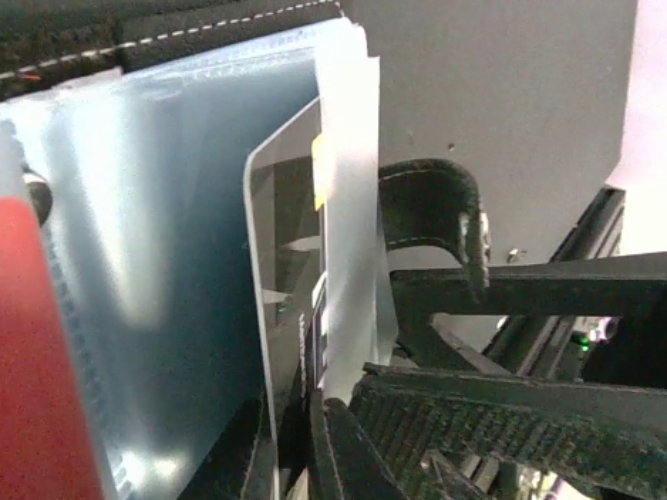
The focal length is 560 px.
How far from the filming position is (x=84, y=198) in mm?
67

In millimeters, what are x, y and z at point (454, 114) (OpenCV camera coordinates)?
(37, -42, 174)

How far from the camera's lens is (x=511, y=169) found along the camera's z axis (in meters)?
0.235

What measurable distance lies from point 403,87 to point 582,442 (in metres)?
0.092

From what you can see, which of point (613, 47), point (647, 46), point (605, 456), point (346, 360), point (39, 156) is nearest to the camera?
point (39, 156)

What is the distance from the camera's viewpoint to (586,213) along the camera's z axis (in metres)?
0.501

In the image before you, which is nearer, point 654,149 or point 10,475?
point 10,475

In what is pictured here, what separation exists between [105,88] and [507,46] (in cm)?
17.7

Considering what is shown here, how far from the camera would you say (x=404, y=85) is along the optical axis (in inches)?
5.64

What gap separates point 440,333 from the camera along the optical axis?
0.143m

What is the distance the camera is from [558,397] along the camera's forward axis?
89 mm

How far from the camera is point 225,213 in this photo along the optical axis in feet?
0.278

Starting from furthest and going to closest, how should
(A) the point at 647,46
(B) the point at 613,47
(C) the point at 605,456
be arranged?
(A) the point at 647,46 → (B) the point at 613,47 → (C) the point at 605,456

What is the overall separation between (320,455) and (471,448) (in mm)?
31

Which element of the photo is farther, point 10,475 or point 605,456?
point 605,456

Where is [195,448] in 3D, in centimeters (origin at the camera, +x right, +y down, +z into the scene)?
(-2.3, 3.3, 9.1)

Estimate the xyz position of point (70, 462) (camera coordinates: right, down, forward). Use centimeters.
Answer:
(-3.5, 2.8, 7.1)

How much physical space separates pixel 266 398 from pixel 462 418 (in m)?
0.032

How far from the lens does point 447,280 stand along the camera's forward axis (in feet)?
0.450

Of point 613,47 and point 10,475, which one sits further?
point 613,47

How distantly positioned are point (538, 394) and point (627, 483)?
0.016m

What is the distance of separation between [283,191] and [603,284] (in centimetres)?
9.1

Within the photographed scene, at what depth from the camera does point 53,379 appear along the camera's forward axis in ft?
0.220
